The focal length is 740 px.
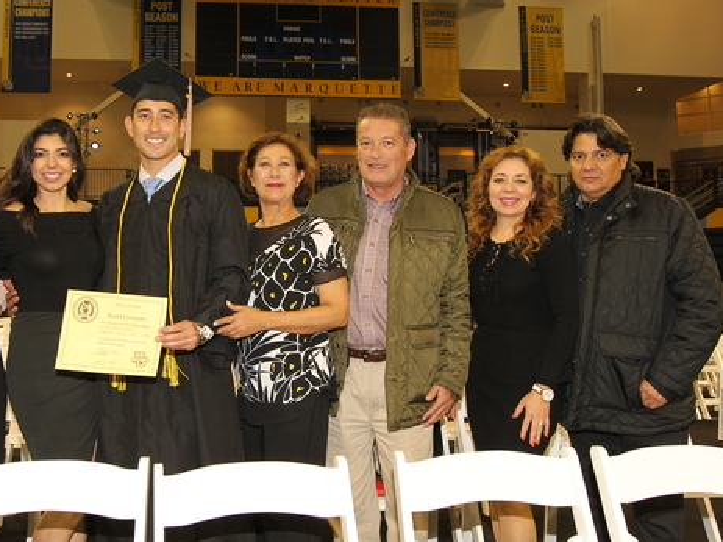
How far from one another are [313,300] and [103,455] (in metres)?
0.81

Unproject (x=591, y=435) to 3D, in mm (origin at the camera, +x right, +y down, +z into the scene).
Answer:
(818, 586, 2773)

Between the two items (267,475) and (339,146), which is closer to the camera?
(267,475)

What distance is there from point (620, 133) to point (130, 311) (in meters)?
1.84

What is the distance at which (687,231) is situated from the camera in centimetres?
268

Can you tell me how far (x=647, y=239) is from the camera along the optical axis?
105 inches

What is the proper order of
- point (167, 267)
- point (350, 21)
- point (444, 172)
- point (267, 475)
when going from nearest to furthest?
point (267, 475) < point (167, 267) < point (350, 21) < point (444, 172)

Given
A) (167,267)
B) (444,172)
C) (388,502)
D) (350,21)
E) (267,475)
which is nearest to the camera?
(267,475)

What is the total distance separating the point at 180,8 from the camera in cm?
1281

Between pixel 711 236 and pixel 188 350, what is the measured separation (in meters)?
15.6

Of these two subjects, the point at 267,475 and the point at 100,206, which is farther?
the point at 100,206

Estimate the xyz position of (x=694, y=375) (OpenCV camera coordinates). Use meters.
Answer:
(1.10, 0.35, 2.60)

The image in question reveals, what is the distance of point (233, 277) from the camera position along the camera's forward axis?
90.6 inches

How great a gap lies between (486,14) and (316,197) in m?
14.4

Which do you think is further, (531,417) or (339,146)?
(339,146)

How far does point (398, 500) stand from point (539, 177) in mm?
1378

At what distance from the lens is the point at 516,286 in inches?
104

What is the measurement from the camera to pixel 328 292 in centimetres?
244

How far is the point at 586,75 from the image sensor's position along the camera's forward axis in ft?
55.5

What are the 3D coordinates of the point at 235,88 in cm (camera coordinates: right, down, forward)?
(-212, -306, 1218)

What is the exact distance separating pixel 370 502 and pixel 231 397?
2.23 feet

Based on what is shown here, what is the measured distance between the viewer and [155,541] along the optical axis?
1.71m

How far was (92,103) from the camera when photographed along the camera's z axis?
56.1 ft
